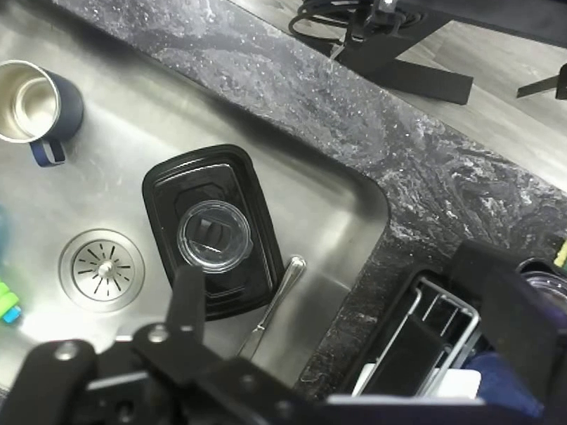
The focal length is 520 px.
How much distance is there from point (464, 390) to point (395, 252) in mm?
203

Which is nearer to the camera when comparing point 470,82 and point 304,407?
point 304,407

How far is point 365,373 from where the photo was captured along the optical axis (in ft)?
1.708

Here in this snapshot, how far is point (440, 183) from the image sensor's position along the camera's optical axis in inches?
21.81

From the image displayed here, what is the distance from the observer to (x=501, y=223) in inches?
22.25

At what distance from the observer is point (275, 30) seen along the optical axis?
52.1 cm

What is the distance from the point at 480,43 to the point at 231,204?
3.642 feet

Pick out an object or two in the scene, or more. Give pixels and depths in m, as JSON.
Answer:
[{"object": "knife", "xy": [287, 280], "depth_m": 0.689}, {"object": "mug", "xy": [67, 111], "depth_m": 0.582}, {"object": "sink", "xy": [112, 115], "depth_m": 0.653}, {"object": "black tray", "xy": [161, 199], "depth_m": 0.629}]

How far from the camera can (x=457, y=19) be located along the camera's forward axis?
22.62 inches

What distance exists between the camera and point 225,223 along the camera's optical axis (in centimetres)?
61.7

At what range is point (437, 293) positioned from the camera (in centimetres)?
47.4

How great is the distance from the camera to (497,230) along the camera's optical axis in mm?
565

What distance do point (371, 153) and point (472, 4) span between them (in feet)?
0.636

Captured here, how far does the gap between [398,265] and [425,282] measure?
59mm

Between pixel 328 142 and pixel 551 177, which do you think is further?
pixel 551 177

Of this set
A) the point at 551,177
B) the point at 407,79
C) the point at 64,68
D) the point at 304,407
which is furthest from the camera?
the point at 551,177

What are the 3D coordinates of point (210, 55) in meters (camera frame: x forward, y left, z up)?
(0.517, 0.074, 0.157)

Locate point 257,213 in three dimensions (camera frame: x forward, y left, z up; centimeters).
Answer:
(64.6, 3.3, -0.1)
